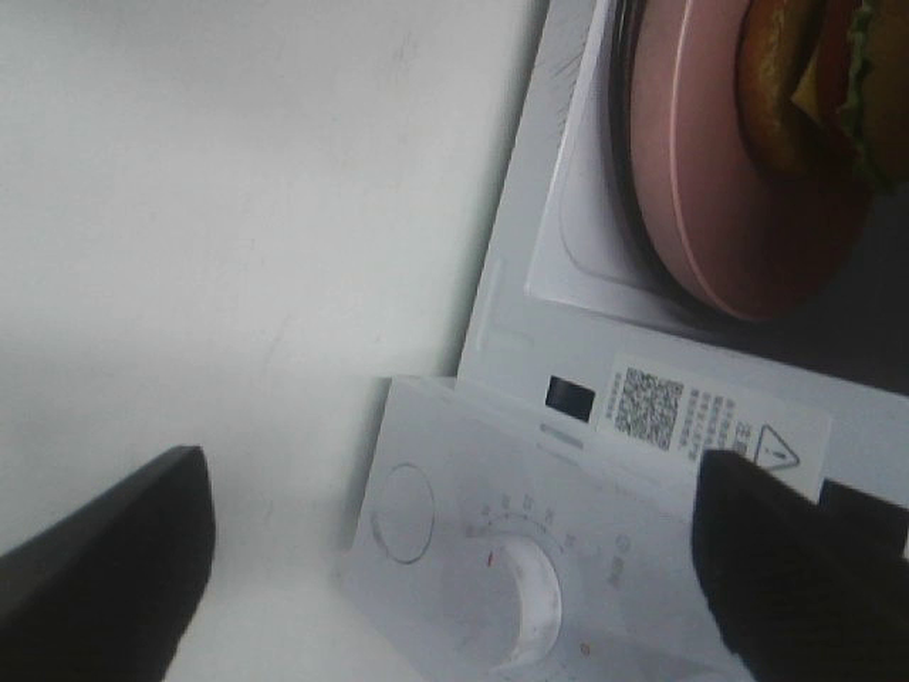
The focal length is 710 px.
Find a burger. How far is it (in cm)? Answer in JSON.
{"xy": [821, 67], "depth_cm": 29.5}
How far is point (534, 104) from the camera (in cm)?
29.7
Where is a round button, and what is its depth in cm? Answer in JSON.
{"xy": [405, 510], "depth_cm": 28.0}
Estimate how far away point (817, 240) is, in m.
0.365
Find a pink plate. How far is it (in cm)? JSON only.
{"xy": [749, 240], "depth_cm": 34.4}
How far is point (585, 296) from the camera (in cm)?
30.6
